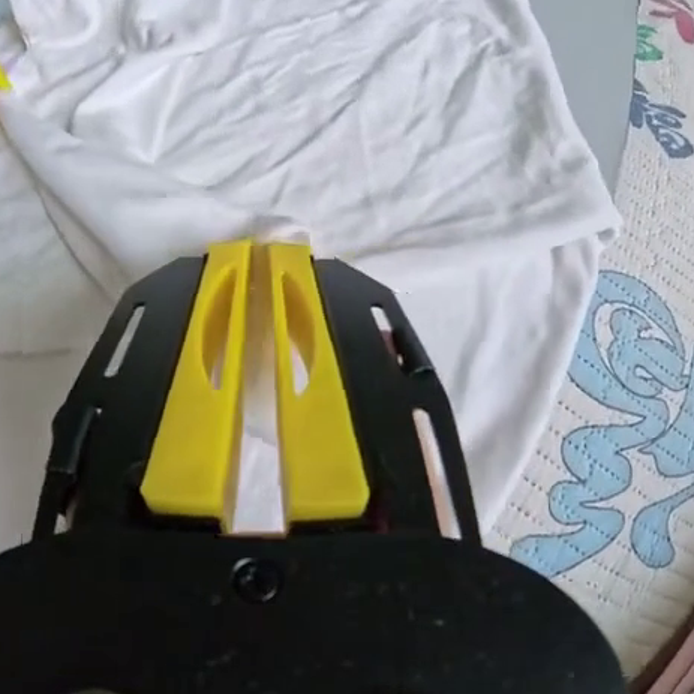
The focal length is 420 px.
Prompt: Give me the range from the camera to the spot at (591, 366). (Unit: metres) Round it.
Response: It's about 0.27 metres away.

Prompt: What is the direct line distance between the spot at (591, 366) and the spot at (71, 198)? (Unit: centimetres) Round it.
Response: It's about 35 centimetres.

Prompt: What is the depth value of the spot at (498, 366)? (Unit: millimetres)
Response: Roughly 234 millimetres from the viewpoint.

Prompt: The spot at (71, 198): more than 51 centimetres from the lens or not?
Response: No.

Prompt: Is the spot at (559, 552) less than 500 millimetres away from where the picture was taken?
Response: Yes.

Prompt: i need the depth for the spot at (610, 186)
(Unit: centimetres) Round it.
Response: Looks like 30 centimetres.

